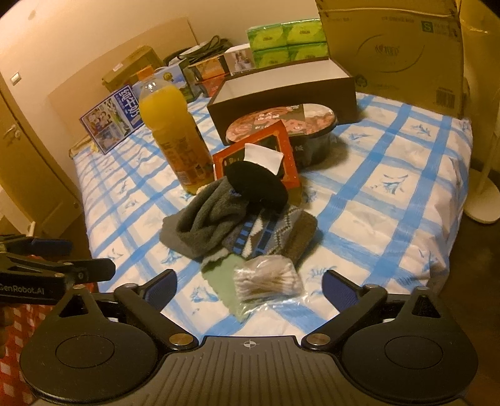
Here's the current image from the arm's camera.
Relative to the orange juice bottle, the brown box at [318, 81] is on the right in the image.
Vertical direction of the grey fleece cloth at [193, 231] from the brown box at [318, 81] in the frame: down
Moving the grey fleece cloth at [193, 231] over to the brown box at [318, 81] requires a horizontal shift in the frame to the right.
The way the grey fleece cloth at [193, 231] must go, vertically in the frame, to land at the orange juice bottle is up.
